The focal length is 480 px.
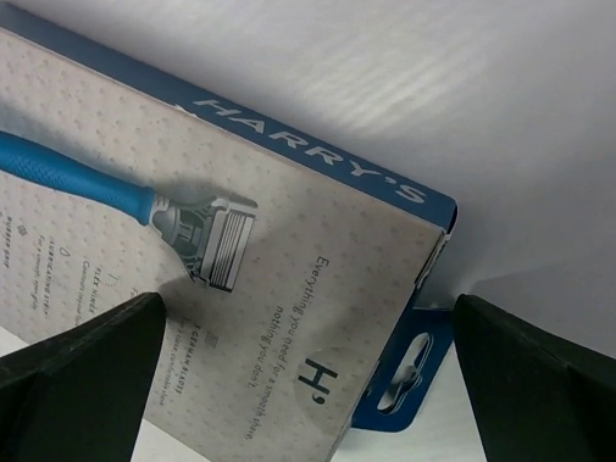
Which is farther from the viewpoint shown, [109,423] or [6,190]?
[6,190]

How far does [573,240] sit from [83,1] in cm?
18.1

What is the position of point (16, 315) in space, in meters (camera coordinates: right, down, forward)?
(-0.109, 0.032, 0.178)

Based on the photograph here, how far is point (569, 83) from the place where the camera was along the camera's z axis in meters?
0.13

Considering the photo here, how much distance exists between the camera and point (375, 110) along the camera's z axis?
146 mm

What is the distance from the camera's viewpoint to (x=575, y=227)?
0.442 feet

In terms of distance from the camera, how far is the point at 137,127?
0.13 metres

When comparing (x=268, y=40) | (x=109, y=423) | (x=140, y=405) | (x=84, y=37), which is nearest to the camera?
(x=109, y=423)

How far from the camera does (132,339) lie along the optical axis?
12.5cm

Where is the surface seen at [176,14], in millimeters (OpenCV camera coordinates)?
(-44, -73, 161)

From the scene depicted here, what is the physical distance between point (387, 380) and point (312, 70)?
101 millimetres

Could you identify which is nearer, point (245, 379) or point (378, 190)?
point (378, 190)

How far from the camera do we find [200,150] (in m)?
0.13

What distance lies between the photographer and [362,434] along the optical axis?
180 mm

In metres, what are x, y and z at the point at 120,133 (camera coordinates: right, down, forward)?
(-0.053, -0.028, 0.136)

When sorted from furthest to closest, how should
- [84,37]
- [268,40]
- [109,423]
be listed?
[84,37]
[268,40]
[109,423]

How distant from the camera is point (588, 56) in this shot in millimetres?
123

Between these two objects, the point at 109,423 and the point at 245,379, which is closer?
the point at 109,423

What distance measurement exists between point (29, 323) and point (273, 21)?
0.456 ft

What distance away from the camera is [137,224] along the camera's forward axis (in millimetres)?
144

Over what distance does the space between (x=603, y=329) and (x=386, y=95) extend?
9.4 centimetres

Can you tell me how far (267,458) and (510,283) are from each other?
0.306 feet

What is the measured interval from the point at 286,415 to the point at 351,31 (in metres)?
0.12
